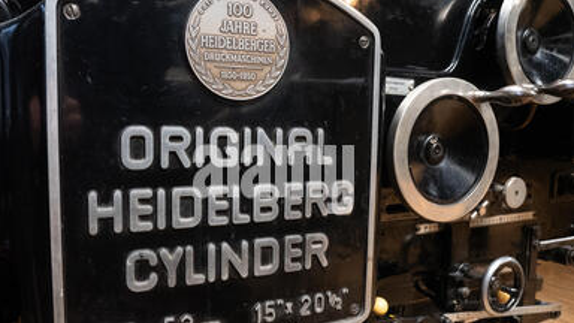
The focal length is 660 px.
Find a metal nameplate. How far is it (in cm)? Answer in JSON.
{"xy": [236, 42], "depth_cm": 62.9}
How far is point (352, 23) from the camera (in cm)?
67.9
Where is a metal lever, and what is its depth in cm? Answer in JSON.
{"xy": [505, 96], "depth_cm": 76.2}
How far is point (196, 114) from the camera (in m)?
0.620
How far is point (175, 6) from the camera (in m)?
0.604
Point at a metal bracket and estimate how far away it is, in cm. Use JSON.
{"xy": [504, 314], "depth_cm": 91.2}
